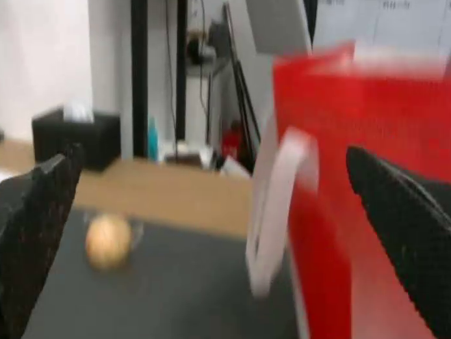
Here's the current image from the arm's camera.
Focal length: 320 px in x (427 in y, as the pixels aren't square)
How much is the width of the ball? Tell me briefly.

Around 7.6 centimeters, I'd say.

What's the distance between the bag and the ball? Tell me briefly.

Straight line: 44.1 centimeters.

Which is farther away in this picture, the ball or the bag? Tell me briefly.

It's the ball.

